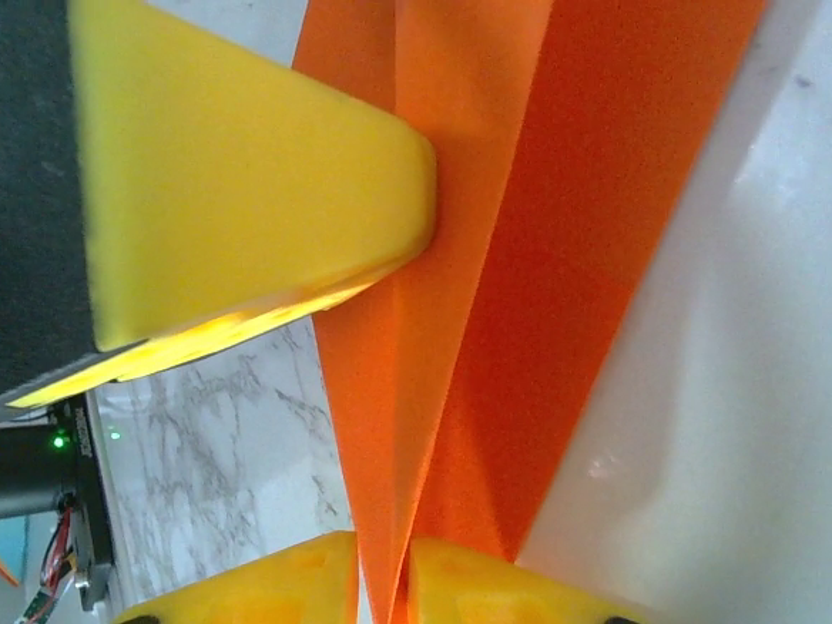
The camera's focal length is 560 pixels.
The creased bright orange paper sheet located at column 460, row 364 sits 3.6 centimetres from the gripper's fingertips.
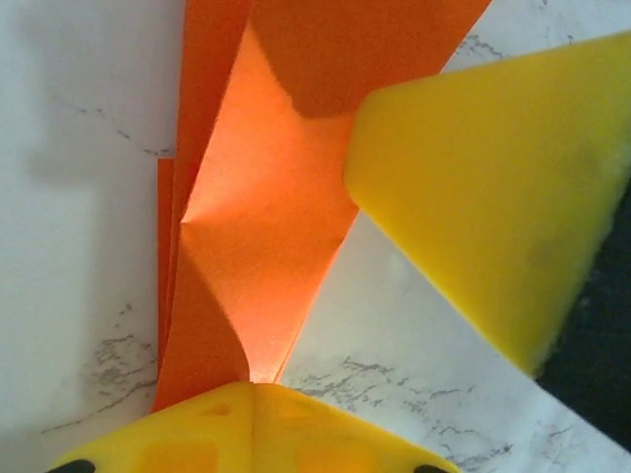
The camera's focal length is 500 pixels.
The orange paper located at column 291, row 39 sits 6.7 centimetres from the gripper's fingertips.
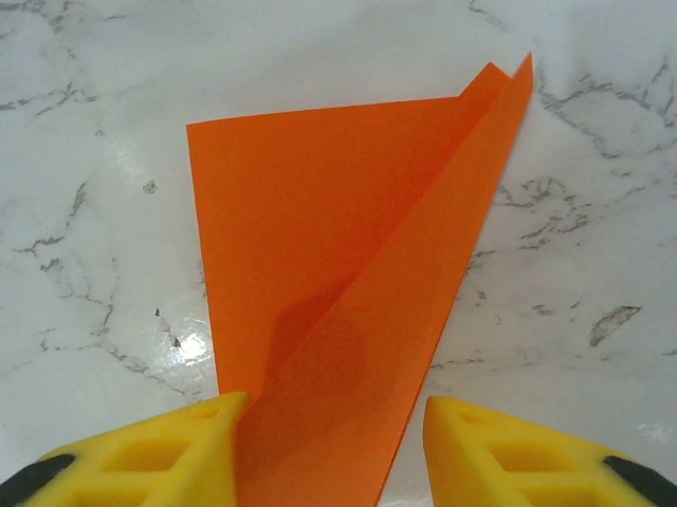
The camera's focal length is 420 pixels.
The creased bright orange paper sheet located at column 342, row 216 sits 4.9 centimetres from the gripper's fingertips.
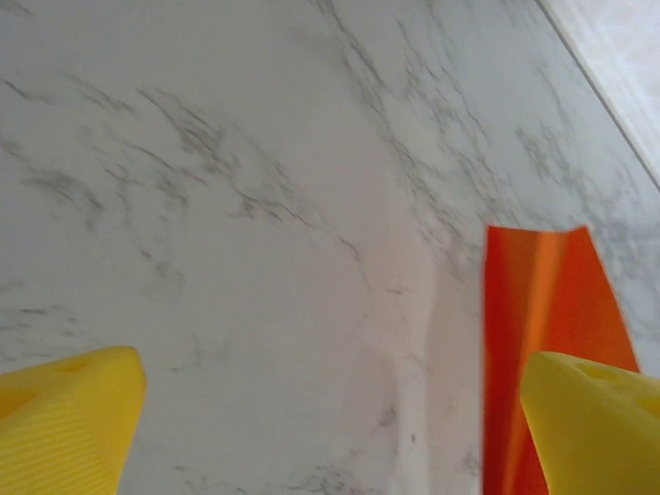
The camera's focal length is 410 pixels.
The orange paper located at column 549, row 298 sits 16.0 centimetres from the gripper's fingertips.
